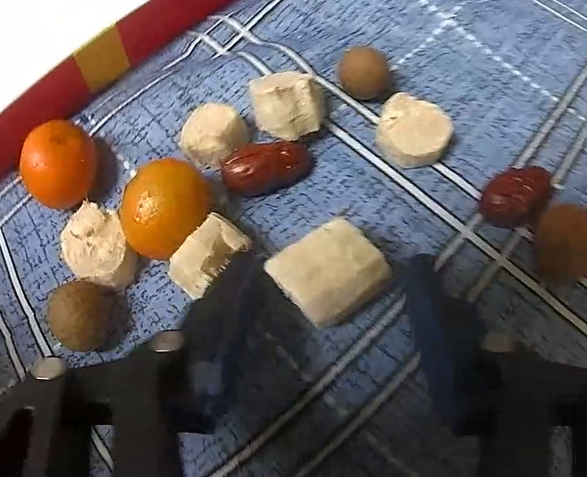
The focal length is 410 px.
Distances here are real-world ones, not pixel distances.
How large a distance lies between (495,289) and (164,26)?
19.1 centimetres

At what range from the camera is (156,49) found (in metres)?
0.188

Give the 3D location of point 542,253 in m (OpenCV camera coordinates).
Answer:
(0.079, 0.008, 0.114)

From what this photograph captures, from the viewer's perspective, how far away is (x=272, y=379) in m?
0.121

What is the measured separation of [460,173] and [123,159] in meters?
0.135

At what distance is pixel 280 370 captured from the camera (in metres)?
0.122

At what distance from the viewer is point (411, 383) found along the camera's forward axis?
0.378ft

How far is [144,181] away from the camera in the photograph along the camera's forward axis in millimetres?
121

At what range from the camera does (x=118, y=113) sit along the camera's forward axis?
0.172 meters

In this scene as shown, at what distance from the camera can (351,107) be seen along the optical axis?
158mm

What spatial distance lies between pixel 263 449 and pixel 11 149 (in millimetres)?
169

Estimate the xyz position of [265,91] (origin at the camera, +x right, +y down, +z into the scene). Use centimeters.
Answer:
(-1.1, -5.2, 14.0)

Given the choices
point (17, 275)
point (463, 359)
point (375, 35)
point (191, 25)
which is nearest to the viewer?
point (463, 359)

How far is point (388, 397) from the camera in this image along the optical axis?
0.375ft

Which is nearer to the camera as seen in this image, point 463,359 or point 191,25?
point 463,359

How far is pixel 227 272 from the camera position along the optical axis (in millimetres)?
111

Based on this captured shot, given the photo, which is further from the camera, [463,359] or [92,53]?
[92,53]

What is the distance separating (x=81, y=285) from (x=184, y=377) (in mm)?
65

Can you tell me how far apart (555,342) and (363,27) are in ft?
0.529

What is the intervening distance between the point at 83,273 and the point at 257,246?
6.1cm

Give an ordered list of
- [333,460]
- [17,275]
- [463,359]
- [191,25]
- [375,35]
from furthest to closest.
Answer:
[191,25] → [375,35] → [17,275] → [333,460] → [463,359]

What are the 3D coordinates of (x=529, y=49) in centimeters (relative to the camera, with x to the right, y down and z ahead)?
(11.6, -8.9, 16.0)

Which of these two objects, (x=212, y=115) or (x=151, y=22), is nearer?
(x=212, y=115)
